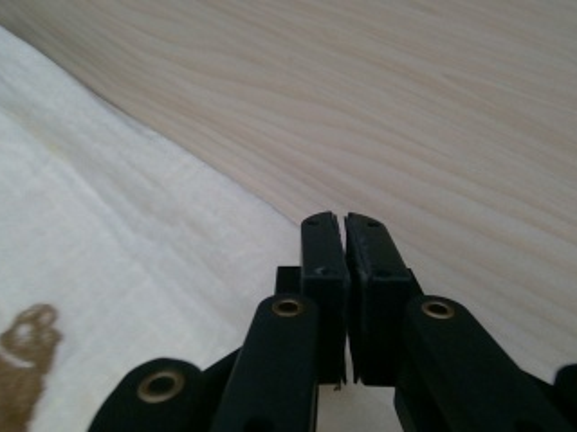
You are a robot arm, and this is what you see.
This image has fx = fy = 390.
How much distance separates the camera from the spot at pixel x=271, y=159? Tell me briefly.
Maybe 18.7cm.
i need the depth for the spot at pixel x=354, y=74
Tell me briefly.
Roughly 22.0cm.
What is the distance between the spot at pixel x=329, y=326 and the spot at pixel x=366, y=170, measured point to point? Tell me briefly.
Approximately 11.5cm.
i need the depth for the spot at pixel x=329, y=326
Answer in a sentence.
I'd say 7.6cm.
